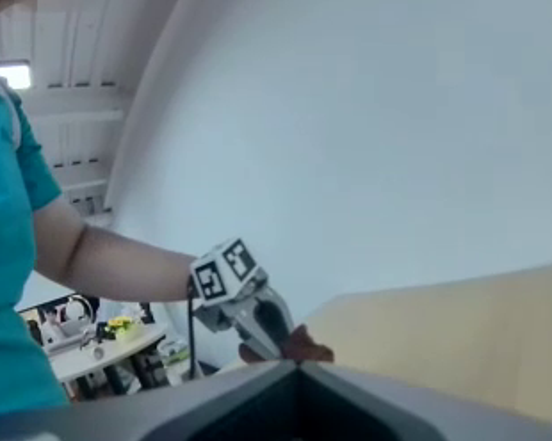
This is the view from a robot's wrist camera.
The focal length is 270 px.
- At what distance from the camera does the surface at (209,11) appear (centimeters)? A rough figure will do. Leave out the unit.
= 121
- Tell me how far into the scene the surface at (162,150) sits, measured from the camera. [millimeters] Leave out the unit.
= 1827
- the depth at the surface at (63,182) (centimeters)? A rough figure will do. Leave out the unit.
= 299
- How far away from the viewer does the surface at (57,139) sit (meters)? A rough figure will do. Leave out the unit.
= 2.49
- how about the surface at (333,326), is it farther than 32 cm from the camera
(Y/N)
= Y.
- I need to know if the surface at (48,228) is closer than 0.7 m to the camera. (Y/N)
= Y.
